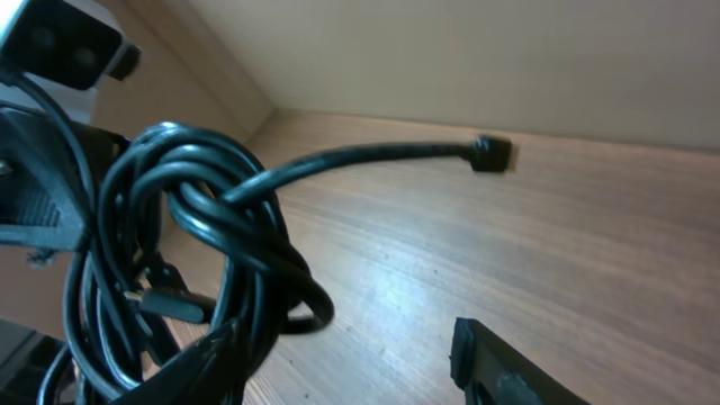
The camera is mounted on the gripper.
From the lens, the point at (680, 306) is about 13.1 in away.
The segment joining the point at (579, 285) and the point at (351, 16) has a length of 19.3 in.
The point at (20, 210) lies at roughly 6.5 in from the camera.
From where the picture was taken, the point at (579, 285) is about 15.2 in away.
